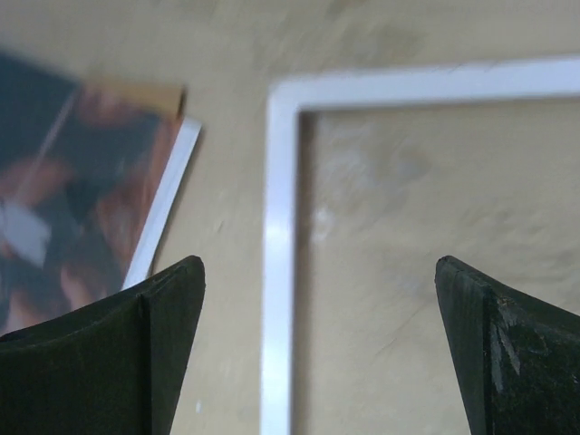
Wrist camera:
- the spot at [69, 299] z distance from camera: 34.1 cm
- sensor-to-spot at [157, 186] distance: 31.6 cm
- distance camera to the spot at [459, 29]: 24.9 cm
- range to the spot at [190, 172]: 31.1 cm
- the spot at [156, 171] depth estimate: 31.7 cm
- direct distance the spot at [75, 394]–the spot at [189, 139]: 25.5 cm
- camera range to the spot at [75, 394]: 7.5 cm
